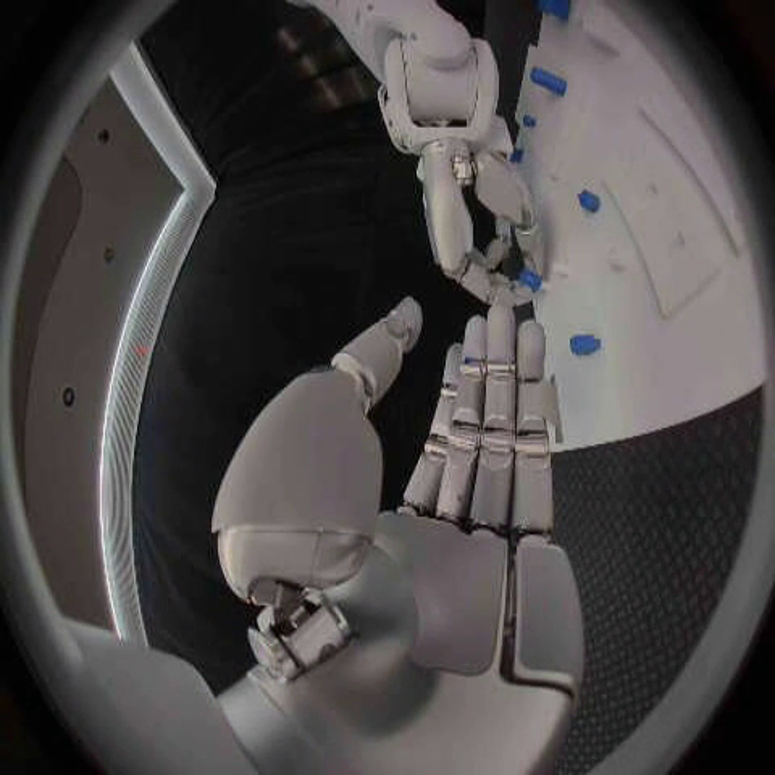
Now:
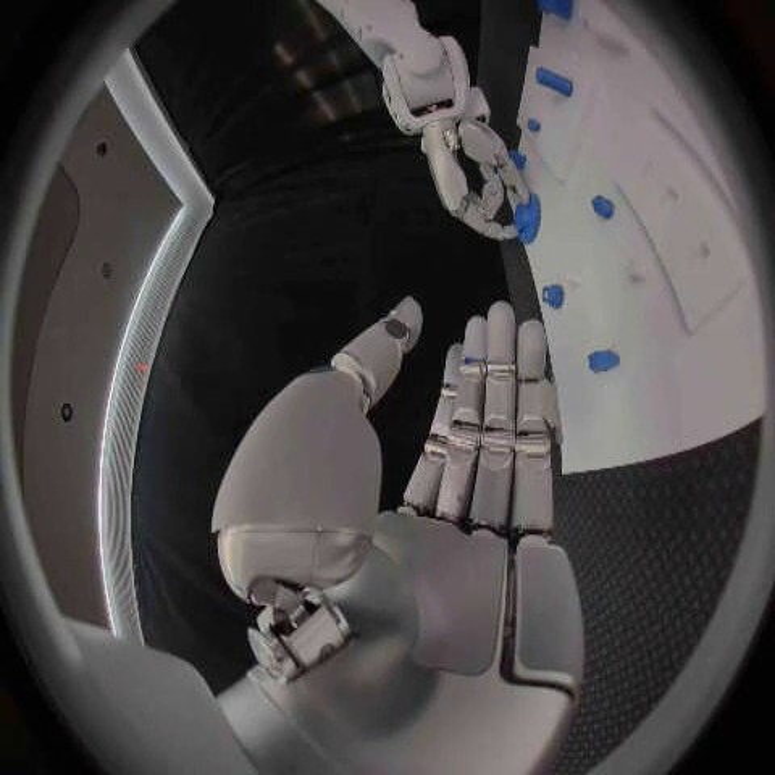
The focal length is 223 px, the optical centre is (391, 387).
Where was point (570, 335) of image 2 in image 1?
[557, 322]
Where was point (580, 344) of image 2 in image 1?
[565, 330]
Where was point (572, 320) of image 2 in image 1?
[559, 308]
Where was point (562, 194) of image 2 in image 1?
[553, 190]
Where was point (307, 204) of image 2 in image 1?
[309, 190]
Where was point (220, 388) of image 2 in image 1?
[221, 370]
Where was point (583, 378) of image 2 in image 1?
[568, 362]
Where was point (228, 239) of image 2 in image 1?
[230, 224]
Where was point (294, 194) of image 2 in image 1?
[296, 180]
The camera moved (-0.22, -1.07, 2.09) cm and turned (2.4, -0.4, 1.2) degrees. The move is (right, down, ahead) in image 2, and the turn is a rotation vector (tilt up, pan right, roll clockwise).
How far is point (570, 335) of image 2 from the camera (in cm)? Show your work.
Same point in image 1: (557, 322)
Lens distortion: too large to triangulate
Depth: about 20.2 cm
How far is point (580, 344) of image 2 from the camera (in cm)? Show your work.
Same point in image 1: (565, 330)
Lens distortion: too large to triangulate
Depth: about 18.5 cm
